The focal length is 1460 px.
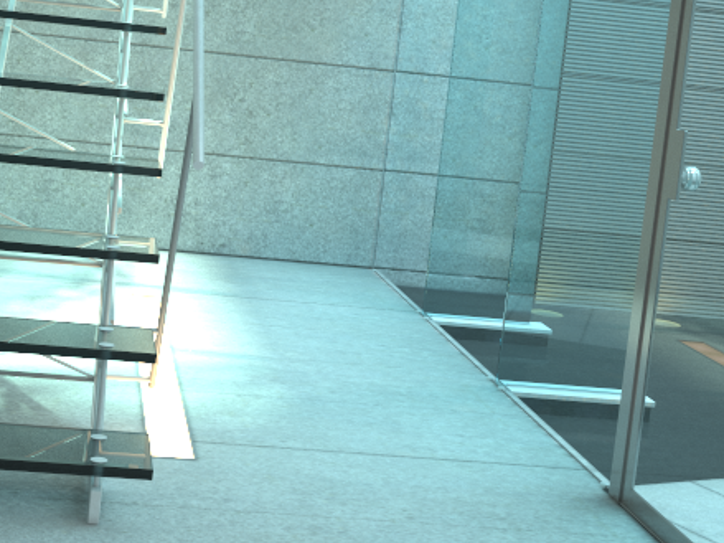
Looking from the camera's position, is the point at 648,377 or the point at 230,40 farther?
the point at 230,40

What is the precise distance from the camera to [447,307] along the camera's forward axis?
4761 mm

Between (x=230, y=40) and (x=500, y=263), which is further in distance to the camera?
(x=230, y=40)

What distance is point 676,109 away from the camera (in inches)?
120

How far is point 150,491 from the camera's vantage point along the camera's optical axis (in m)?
2.89

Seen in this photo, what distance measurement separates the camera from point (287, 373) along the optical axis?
4.01 m

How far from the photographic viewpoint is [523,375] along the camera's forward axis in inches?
155

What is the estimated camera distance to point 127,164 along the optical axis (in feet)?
10.8

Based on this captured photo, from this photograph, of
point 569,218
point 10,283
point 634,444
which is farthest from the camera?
point 10,283

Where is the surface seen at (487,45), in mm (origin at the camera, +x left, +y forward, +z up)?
(-388, 4524, 700)

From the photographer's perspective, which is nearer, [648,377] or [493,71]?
[648,377]

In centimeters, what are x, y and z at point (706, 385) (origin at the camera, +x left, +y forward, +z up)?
(-65, 283, -21)

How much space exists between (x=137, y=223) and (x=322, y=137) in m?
0.82

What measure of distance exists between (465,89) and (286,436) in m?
1.73

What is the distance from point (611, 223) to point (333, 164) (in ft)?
8.60

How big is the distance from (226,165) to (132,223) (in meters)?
0.44

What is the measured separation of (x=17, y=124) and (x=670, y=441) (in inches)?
135

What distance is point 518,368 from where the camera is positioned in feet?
13.1

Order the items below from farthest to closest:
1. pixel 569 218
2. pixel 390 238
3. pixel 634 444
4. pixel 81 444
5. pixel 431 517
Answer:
pixel 390 238 → pixel 569 218 → pixel 634 444 → pixel 431 517 → pixel 81 444

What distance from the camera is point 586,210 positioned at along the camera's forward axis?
3553 millimetres

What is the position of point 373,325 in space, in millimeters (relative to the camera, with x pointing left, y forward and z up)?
(-35, 4817, -175)

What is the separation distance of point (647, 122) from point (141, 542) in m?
1.42

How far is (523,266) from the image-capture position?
400 cm
